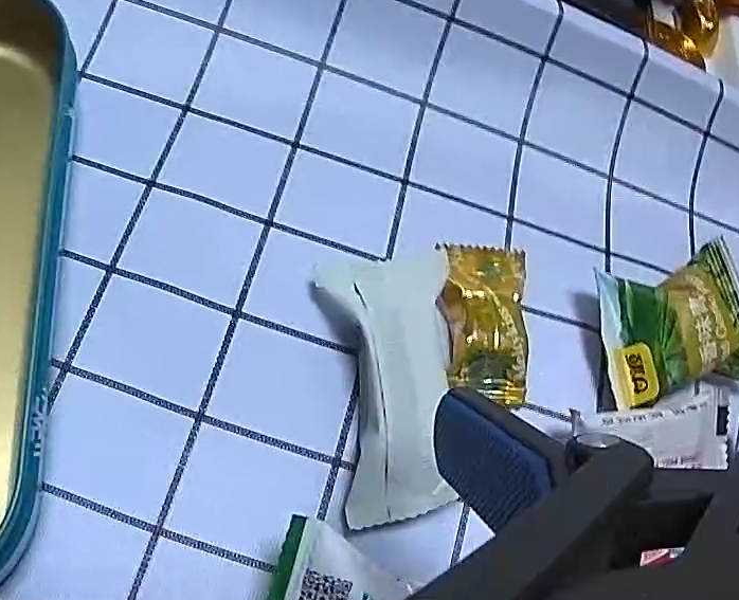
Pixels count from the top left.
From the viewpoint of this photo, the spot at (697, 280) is 25.9 centimetres away.
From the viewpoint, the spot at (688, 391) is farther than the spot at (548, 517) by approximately 18.6 centimetres.
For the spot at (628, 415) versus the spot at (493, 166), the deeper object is the spot at (493, 166).
